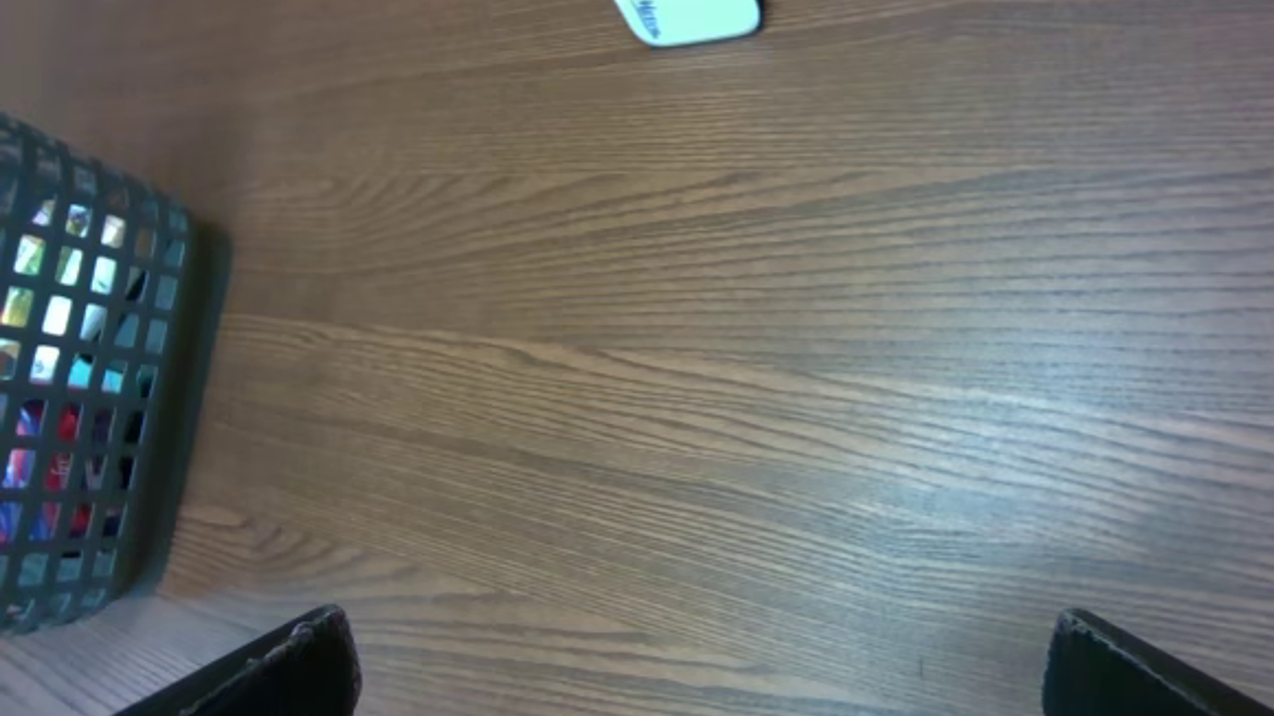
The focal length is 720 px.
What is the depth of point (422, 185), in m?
0.550
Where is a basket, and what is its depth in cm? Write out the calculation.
Position in the image: (115, 271)
Opposite edges: (114, 170), (114, 598)
Size in the image = 598 - 170 = 428 px
Actual size ~ 33.2 cm
Depth = focal length * actual size / size in the image = 720 * 33.2 / 428 = 55.9 cm
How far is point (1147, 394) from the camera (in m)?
0.336
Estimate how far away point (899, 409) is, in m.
0.380
